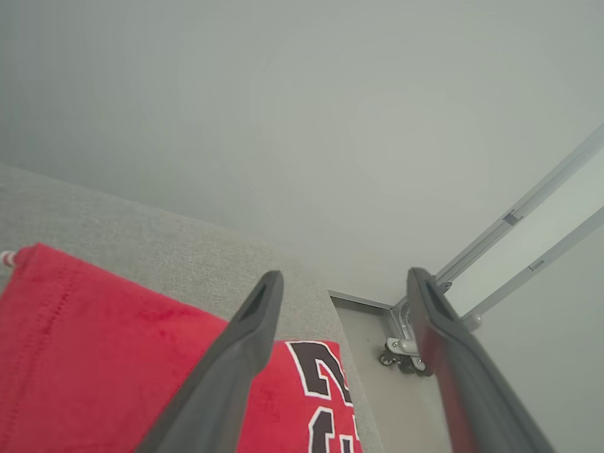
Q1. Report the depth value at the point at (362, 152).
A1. The camera is 0.535 meters from the point at (362, 152).

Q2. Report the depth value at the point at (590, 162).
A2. The camera is 0.615 meters from the point at (590, 162).

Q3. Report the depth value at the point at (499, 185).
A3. The camera is 0.601 meters from the point at (499, 185).

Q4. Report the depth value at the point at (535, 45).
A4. The camera is 0.444 meters from the point at (535, 45).

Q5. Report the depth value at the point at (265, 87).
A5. The camera is 0.463 meters from the point at (265, 87).

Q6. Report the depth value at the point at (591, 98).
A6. The camera is 0.498 meters from the point at (591, 98).

